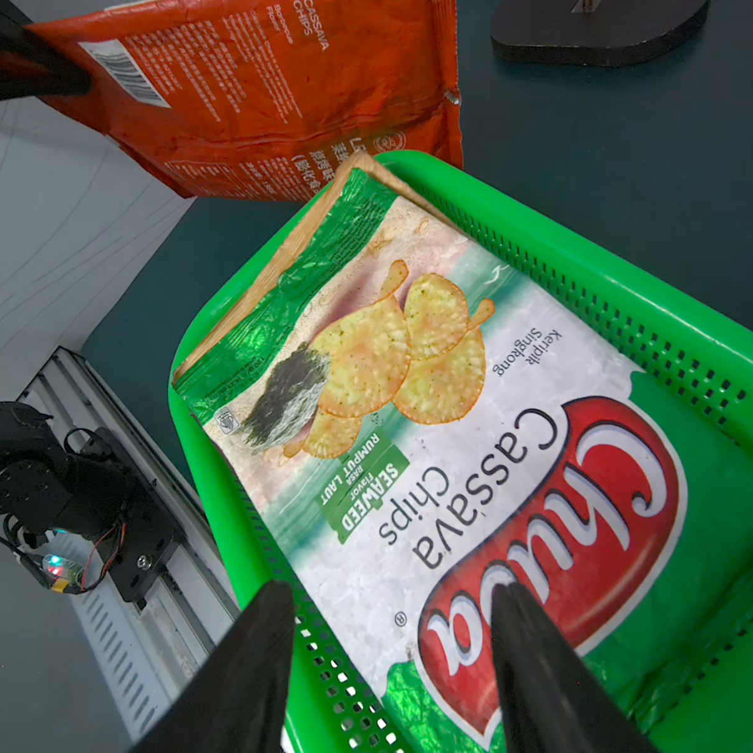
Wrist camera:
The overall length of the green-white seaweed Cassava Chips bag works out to 12.8 inches.
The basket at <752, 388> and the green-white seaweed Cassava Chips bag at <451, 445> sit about 5.4 inches from each other.
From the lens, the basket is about 7.6 inches away.
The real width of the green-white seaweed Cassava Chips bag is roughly 7.3 inches.
